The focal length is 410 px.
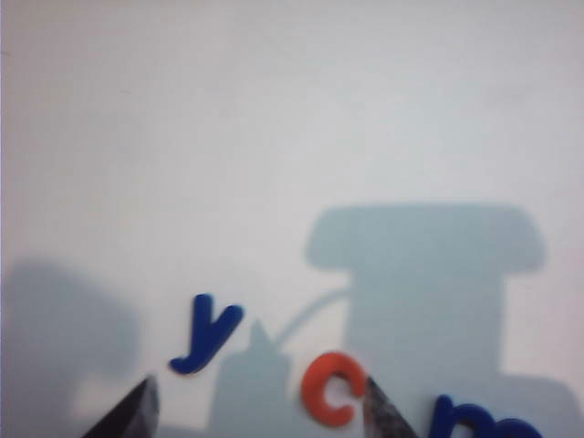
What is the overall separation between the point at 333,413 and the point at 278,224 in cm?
7.5

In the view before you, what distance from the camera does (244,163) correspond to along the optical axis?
19.0cm

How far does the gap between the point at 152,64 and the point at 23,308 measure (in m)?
0.143

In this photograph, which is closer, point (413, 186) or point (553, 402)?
point (553, 402)

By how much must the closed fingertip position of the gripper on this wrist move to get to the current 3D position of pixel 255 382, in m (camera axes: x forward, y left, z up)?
(0.066, 0.007, -0.027)

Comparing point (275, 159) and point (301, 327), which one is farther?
point (275, 159)

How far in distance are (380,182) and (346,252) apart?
3.2 cm

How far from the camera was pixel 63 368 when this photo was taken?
0.631 ft

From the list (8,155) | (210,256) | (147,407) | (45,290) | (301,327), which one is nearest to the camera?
(147,407)

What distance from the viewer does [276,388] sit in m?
0.159

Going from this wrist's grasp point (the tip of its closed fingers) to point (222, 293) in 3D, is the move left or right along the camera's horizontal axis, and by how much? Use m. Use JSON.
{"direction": "left", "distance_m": 0.023}

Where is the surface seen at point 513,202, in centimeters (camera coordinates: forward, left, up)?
(14.9, -7.7, 0.6)

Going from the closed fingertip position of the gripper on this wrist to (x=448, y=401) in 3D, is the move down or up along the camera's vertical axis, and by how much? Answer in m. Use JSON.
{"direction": "down", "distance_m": 0.023}

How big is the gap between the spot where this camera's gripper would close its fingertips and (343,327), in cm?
6.7

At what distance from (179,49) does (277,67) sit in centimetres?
6.1

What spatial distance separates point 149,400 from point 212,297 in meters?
0.087

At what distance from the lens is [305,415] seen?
153 mm

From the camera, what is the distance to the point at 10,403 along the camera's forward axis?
0.197m

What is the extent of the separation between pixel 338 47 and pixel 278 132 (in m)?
0.048

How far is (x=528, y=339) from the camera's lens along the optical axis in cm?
13.7

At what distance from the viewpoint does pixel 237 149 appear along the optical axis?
7.62 inches

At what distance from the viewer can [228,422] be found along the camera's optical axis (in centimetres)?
16.1

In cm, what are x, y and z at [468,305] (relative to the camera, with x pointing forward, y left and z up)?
(14.5, -6.0, -3.0)

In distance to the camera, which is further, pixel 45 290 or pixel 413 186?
pixel 45 290

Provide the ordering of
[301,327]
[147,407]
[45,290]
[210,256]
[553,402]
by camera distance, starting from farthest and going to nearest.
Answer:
[45,290], [210,256], [301,327], [553,402], [147,407]

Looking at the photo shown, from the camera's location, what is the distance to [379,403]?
85 mm

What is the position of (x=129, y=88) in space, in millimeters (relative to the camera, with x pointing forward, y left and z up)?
(226, 91, 70)
